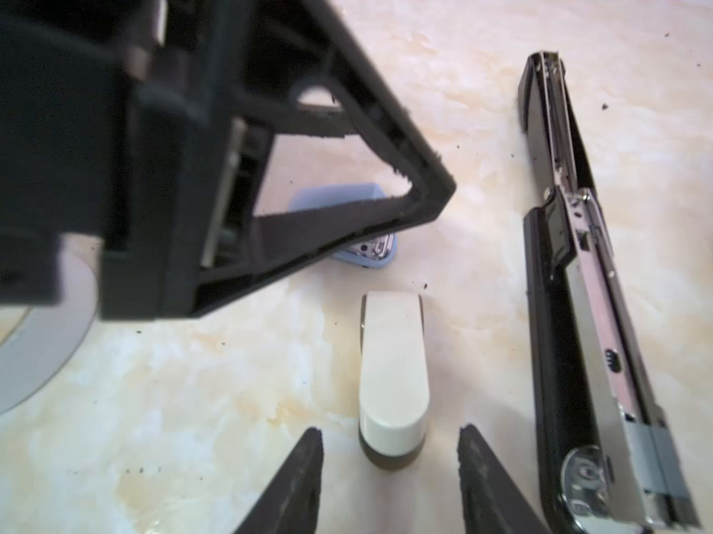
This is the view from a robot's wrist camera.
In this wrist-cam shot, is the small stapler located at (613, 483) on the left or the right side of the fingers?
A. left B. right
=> B
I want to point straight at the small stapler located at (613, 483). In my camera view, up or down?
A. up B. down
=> B
